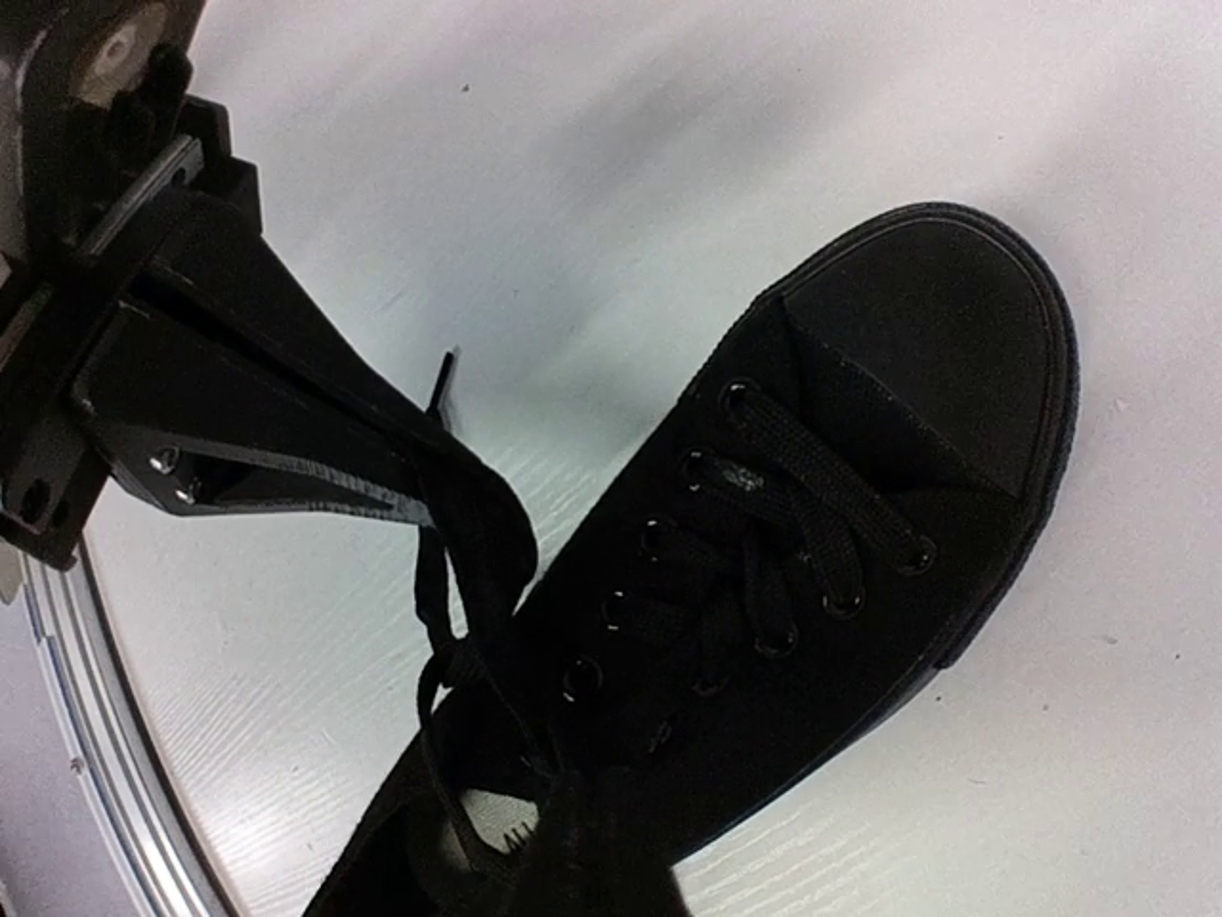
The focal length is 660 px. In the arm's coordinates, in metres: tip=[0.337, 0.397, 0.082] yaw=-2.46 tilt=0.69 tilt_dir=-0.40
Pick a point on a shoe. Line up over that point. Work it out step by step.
Shoe: pixel (812, 535)
Where the gripper would land: (670, 731)
Error right in the picture ≈ 0.029 m
Error up in the picture ≈ 0.040 m
Picture right, in the arm's axes = (cos(yaw), sin(yaw)) = (cos(-2.46), sin(-2.46)) = (-0.777, -0.630)
Picture up, in the arm's axes = (-sin(yaw), cos(yaw)) = (0.630, -0.777)
Move = error right * picture right + error up * picture up = 0.029 * (-0.777, -0.630) + 0.040 * (0.630, -0.777) = (0.003, -0.049) m
Goal = tip + move = (0.337, 0.397) + (0.003, -0.049) = (0.340, 0.348) m
Length of the move = sqrt(0.003^2 + (-0.049)^2) = 0.049 m
Lined up before the move (within 0.02 m)? 0.049 >= 0.02, so no
